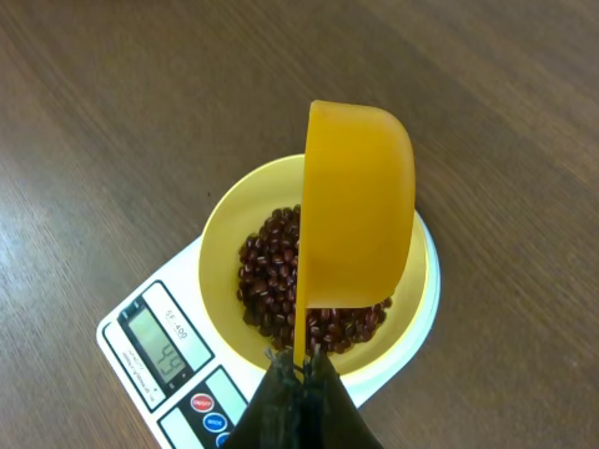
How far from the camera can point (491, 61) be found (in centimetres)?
33.4

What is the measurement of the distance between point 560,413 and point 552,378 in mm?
20

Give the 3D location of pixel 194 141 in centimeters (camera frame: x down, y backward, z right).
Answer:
(-7.0, -34.1, -8.8)

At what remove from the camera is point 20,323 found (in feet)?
1.01

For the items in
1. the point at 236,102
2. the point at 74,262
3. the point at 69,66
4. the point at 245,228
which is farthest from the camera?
the point at 69,66

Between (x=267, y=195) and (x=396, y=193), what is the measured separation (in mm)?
146

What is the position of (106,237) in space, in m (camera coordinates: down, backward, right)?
(0.010, -0.321, -0.152)

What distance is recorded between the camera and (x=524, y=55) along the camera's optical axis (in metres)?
0.33

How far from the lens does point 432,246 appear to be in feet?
0.88

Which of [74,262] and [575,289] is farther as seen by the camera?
[74,262]

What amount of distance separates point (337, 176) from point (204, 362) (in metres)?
0.20

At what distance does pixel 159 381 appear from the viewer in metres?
0.26

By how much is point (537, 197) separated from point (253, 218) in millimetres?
208

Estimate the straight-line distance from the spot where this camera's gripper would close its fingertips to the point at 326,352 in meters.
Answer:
0.14

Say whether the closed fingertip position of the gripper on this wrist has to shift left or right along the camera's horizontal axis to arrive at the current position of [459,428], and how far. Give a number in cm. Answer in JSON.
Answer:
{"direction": "right", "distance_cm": 9.9}

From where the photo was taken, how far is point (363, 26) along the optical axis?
1.183 ft

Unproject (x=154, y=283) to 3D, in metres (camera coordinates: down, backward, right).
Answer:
(0.041, -0.281, -0.100)

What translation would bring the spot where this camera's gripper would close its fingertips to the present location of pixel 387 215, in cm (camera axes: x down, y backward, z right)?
(-3.7, -0.7, 2.1)

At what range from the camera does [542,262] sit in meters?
0.28

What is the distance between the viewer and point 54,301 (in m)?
0.31

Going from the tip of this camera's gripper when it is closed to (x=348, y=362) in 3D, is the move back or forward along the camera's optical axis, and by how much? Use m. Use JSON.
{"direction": "forward", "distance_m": 0.114}

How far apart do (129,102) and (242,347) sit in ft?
0.86

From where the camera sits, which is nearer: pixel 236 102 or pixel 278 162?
pixel 278 162

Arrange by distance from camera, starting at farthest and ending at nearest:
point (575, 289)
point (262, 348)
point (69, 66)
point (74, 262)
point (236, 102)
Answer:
point (69, 66), point (236, 102), point (74, 262), point (575, 289), point (262, 348)

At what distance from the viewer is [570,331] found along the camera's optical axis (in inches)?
10.30

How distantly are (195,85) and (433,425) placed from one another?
32.5 centimetres
